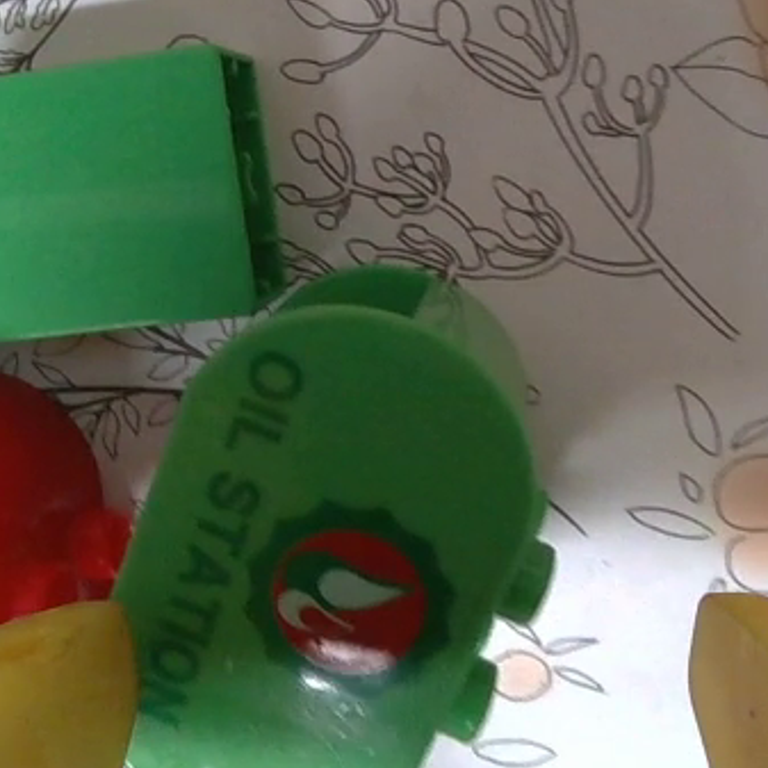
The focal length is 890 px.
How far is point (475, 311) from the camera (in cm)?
10.9
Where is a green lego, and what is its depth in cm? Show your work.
Position in the image: (105, 199)
Opposite edges: (75, 66), (116, 327)
Size in the image = sqrt((116 - 75)^2 + (327 - 66)^2) = 264 px
True size: about 3.1 cm
Depth = focal length * true size / size in the image = 890 * 3.1 / 264 = 10.5 cm
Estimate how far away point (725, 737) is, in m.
0.086
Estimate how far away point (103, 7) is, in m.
0.116
